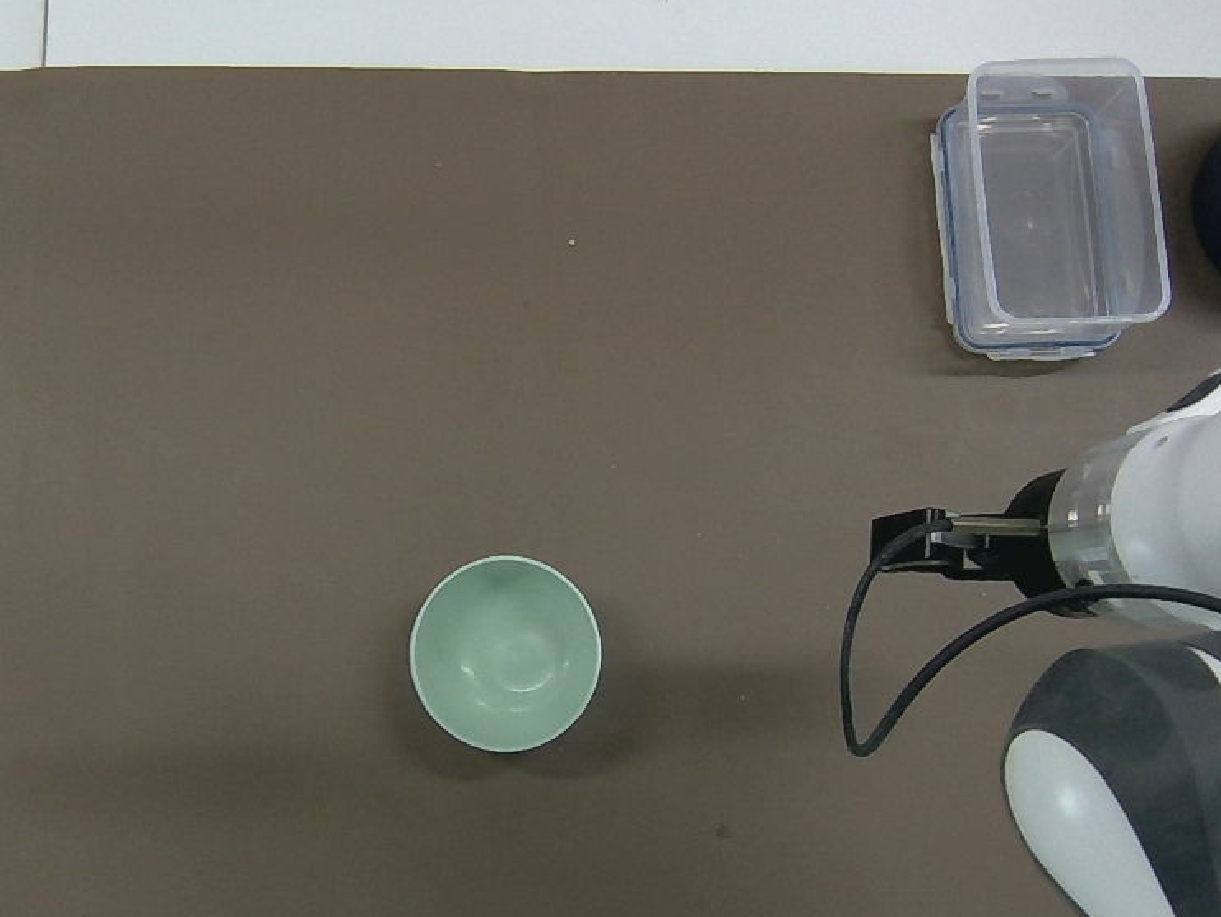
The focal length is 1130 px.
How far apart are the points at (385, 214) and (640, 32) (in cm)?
25.6
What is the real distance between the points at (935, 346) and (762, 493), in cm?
18.0
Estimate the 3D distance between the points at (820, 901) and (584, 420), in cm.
39.9
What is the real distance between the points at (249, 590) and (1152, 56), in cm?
83.0
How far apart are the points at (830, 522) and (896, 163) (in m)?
0.292
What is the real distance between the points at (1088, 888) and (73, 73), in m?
0.896
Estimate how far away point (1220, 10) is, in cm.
91.1
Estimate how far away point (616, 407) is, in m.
0.874
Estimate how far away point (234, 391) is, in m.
0.874
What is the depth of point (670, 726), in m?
0.842
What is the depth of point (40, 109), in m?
0.893
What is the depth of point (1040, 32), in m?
0.909
